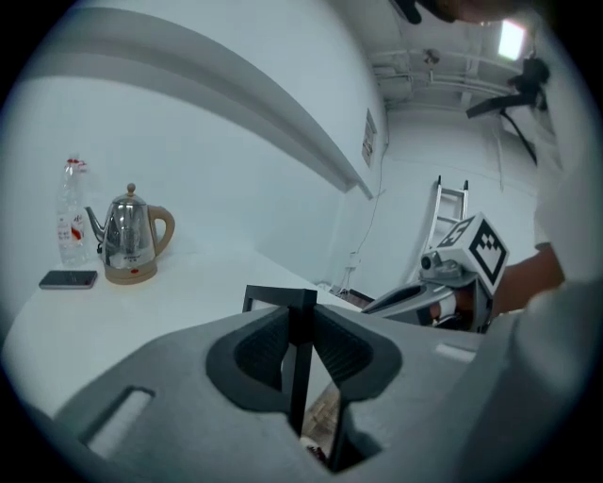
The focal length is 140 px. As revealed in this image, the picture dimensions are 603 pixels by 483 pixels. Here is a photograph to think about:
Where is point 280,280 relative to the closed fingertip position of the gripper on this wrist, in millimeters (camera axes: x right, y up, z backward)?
(-83, -85, -364)

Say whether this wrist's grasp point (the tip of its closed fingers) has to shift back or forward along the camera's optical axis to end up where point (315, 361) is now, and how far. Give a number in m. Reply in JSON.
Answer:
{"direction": "forward", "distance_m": 0.093}

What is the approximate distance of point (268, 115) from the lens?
1.834 feet

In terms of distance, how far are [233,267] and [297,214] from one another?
1.884 ft

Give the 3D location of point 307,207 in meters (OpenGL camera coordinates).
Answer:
(0.040, 0.240, -1.001)

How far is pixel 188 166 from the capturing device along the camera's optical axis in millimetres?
394

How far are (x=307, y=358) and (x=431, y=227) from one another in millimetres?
2282

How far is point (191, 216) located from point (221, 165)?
0.23m

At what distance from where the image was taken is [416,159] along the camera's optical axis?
62.90 inches

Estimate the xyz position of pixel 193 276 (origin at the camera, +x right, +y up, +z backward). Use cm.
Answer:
(-31.2, -10.5, -34.5)

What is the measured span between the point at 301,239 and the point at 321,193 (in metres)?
0.40

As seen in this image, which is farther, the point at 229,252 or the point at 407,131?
the point at 407,131

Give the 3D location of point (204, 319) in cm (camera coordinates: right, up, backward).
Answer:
(-19.3, -15.7, -22.9)

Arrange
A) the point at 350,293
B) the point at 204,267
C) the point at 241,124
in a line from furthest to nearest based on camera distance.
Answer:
the point at 350,293 > the point at 241,124 > the point at 204,267

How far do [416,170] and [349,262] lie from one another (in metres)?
1.72

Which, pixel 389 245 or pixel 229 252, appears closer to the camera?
pixel 229 252

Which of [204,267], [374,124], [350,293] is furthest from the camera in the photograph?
[350,293]

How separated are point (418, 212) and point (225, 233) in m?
2.25

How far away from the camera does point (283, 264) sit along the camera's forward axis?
950 millimetres

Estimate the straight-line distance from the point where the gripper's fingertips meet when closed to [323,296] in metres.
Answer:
0.35

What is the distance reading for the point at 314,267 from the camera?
1.33m

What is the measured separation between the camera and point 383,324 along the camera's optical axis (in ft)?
0.22

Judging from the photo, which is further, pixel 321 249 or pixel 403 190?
pixel 403 190

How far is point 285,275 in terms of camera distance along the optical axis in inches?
20.31

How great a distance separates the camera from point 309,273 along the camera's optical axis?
128.1 centimetres

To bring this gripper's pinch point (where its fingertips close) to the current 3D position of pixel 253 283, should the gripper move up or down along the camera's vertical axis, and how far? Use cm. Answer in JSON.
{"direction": "down", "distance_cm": 7.8}

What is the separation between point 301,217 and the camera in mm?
979
